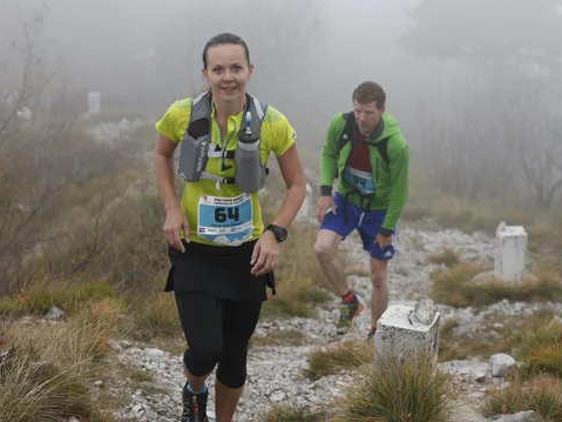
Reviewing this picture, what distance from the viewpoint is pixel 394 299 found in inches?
347

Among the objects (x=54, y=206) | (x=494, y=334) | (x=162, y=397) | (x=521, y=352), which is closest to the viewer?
(x=162, y=397)

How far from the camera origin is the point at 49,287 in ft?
19.9

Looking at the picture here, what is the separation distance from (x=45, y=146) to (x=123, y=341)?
13.7 meters

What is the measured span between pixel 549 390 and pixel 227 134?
2491 mm

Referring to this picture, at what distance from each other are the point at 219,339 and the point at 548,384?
2.19 m

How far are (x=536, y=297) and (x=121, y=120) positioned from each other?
25002mm

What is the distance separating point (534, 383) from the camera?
13.4ft

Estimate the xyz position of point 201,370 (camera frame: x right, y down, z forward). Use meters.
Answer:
(-0.43, 0.85, 3.44)

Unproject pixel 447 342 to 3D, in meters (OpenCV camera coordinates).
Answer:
(1.57, 1.24, 6.12)

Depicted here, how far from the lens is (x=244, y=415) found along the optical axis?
14.6ft

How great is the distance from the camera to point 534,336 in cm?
536

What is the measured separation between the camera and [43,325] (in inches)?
191

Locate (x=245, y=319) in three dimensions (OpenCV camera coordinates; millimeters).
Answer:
(-189, 577, 3447)

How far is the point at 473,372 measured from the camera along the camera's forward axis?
193 inches

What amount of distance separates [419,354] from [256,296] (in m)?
1.07

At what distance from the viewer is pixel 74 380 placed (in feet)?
11.9

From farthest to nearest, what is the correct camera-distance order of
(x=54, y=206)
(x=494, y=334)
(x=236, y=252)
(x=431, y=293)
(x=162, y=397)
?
1. (x=54, y=206)
2. (x=431, y=293)
3. (x=494, y=334)
4. (x=162, y=397)
5. (x=236, y=252)

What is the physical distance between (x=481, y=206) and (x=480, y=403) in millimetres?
16094

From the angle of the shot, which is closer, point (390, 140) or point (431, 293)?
point (390, 140)

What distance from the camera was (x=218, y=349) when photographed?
328 cm

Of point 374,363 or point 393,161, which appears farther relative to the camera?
point 393,161

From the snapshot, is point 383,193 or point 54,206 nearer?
point 383,193
